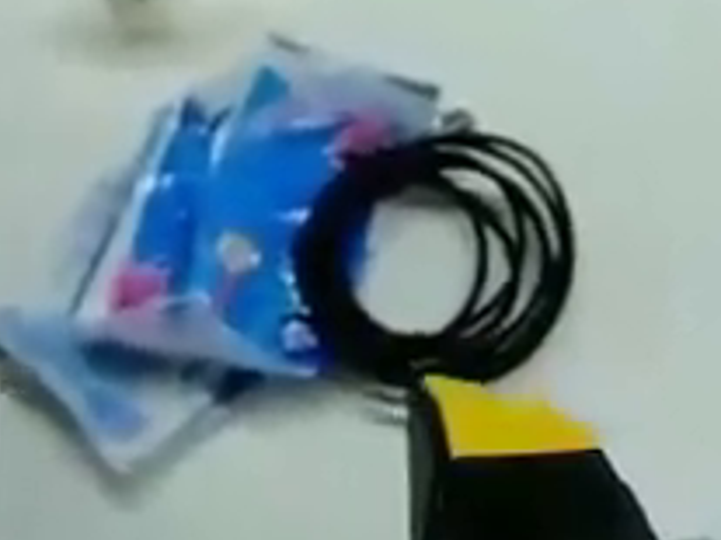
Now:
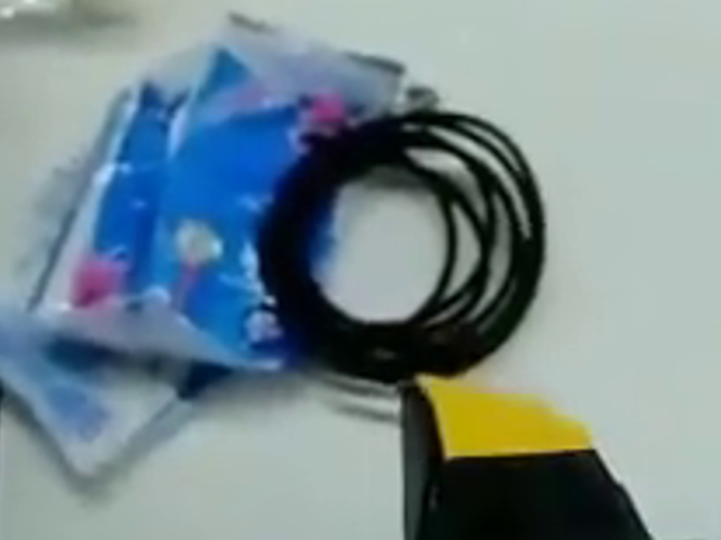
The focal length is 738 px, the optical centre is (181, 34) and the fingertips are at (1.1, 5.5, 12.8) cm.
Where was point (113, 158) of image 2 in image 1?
[154, 171]
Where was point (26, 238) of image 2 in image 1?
[66, 246]
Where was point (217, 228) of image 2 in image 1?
[255, 240]
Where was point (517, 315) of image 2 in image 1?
[545, 328]
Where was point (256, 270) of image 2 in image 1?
[292, 281]
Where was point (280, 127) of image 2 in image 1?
[318, 144]
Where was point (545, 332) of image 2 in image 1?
[571, 344]
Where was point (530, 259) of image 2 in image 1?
[559, 275]
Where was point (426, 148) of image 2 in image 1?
[460, 168]
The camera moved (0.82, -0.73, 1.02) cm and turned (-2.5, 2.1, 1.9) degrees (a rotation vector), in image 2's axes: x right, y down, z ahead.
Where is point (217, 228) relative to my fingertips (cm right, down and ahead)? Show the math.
Same point in image 1: (255, 240)
Lens distortion: small
Corrected for the turn = (255, 240) rotated by (2.5, -2.1, -1.9) degrees = (233, 203)
Disparity in y = 203 - 228 = -25 px
Pixels from centre = 203 - 34 = 169 px
Depth = (focal length * move down - pixels from centre * move ahead) / disparity = (738 * (-0.73) - 169 * 1.02) / (-25) = (-538.74 - 172.38) / (-25) = -711.12 / (-25) = 28.4 cm
Right of the camera ~ 1.4 cm
Down from the camera ~ 7.7 cm
From the fingertips = (right, down, depth) - fingertips = (1.4, 7.7, 28.4) - (1.1, 5.5, 12.8) = (0.3, 2.2, 15.6) cm
If I closed now, would that point be between the fingertips? no
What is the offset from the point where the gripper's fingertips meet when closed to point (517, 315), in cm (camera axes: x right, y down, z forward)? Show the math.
Same point in image 1: (545, 328)
Lens distortion: too large to triangulate
Estimated depth ~ 22.1 cm
Right of the camera ~ 11.5 cm
Down from the camera ~ 9.6 cm
From the fingertips = (right, down, depth) - fingertips = (11.5, 9.6, 22.1) - (1.1, 5.5, 12.8) = (10.4, 4.1, 9.3) cm
If I closed now, would that point be between the fingertips? no
